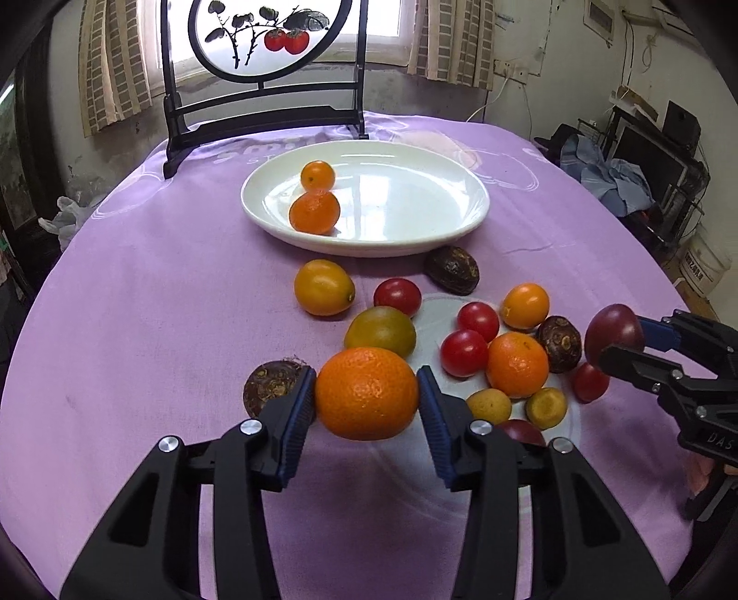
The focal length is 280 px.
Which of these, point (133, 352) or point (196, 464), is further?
point (133, 352)

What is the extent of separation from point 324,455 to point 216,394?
2.96 inches

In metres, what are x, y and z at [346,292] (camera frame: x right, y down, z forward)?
(-0.012, -0.007, 0.180)

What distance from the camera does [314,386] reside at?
0.367 ft

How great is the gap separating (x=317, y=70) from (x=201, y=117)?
18.91 inches

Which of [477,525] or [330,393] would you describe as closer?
[477,525]

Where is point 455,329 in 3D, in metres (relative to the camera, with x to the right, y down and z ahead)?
(0.064, 0.018, 0.194)

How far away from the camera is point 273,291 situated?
0.21 metres

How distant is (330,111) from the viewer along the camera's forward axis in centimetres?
41.6

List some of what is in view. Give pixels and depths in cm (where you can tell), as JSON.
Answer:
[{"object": "yellow-green citrus", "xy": [380, 333], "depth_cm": 15.4}, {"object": "white plate", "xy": [415, 230]}, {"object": "bench", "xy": [138, 323], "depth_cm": 17.5}, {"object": "plum", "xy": [613, 334]}]

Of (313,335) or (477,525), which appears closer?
(477,525)

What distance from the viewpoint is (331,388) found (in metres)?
0.10

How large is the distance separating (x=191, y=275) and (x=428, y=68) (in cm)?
94.5

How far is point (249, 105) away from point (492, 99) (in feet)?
3.27

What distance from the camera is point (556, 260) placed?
0.845 feet

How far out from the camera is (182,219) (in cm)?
26.2

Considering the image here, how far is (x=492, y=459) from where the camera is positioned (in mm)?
62

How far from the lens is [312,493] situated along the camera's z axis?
0.12 metres
